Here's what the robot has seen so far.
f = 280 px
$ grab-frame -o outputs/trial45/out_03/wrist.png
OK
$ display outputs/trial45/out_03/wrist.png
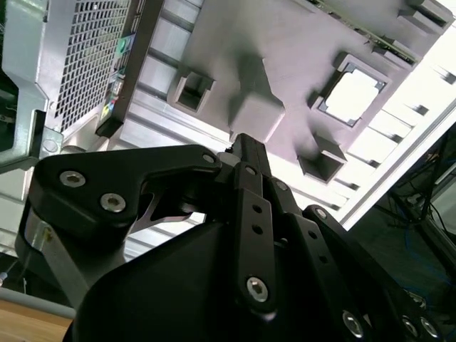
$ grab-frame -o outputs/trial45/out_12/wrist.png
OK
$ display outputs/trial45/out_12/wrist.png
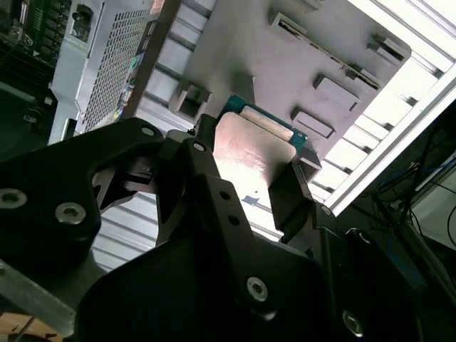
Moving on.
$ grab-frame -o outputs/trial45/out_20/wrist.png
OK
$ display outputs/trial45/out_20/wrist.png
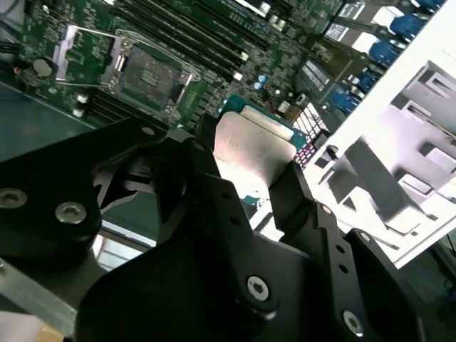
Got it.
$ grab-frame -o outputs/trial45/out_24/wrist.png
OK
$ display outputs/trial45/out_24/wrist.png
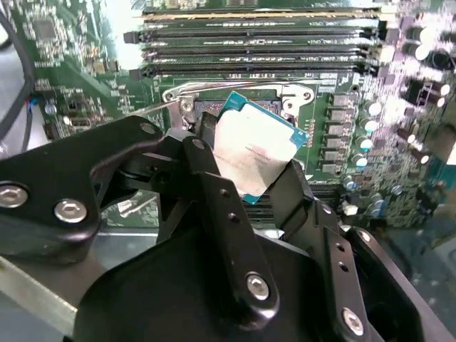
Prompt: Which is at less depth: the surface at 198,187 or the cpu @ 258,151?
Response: the surface at 198,187

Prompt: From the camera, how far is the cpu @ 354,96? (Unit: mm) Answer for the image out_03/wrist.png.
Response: 290 mm

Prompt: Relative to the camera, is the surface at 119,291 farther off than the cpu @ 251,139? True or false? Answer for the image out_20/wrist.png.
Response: false

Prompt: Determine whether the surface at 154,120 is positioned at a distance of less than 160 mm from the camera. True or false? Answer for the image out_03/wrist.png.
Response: false

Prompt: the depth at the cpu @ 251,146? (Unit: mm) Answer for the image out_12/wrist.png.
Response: 146 mm

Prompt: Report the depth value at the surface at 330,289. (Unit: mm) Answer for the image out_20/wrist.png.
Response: 76 mm

